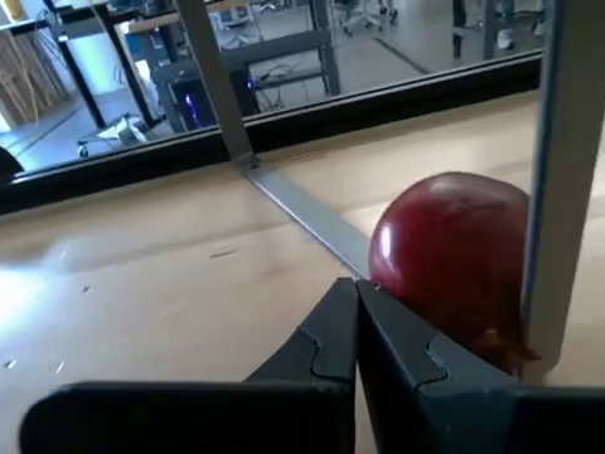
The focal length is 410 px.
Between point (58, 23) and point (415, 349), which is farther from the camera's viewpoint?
point (58, 23)

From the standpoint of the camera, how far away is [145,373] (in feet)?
0.442

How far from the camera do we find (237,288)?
6.39 inches

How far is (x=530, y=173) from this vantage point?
189 millimetres

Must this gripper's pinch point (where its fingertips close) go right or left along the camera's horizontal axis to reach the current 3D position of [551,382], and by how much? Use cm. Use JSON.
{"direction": "right", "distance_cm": 5.1}

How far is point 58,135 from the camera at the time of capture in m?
3.763

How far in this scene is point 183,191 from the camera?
0.830ft

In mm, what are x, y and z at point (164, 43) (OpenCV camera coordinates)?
(-978, -1300, 2909)

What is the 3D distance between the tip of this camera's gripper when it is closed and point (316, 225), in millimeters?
80

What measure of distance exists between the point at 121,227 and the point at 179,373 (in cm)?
12.3

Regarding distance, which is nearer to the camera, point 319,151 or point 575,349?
point 575,349

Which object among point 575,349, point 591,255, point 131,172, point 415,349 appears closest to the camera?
point 415,349

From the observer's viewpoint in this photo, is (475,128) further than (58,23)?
No

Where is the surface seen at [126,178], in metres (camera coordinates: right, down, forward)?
(-0.120, -0.033, 0.281)

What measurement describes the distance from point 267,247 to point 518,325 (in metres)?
0.111

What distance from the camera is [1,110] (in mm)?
4375

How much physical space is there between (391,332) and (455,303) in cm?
3.1

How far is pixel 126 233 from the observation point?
8.69 inches

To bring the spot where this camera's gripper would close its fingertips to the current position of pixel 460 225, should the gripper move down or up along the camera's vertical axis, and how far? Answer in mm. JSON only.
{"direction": "up", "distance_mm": 20}

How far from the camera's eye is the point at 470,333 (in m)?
0.094

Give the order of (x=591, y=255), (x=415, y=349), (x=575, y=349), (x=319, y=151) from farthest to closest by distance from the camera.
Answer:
1. (x=319, y=151)
2. (x=591, y=255)
3. (x=575, y=349)
4. (x=415, y=349)

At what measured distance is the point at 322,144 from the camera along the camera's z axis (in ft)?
0.882

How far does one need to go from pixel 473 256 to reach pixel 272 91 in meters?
3.221

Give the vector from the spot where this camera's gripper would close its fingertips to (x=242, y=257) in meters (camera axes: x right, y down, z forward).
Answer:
(-0.039, -0.006, 0.070)

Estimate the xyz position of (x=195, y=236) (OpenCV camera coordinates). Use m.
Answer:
(-0.052, 0.005, 0.202)

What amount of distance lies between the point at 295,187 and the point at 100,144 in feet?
11.038

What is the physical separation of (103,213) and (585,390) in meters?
0.262
